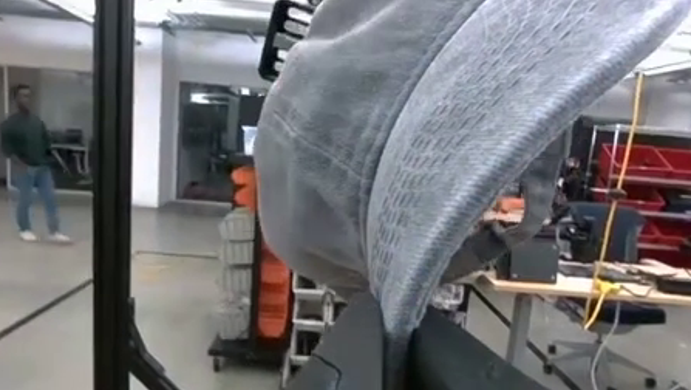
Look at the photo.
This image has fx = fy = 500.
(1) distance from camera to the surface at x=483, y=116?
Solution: Approx. 0.09 m.
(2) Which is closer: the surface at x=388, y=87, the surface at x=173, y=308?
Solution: The surface at x=388, y=87.
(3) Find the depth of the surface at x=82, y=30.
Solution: Approx. 5.25 m.
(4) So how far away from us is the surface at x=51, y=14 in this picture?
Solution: Approx. 5.21 m.
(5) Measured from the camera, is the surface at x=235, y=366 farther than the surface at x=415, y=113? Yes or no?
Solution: Yes.
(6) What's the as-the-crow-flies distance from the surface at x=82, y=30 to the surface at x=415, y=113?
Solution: Approx. 6.07 m.
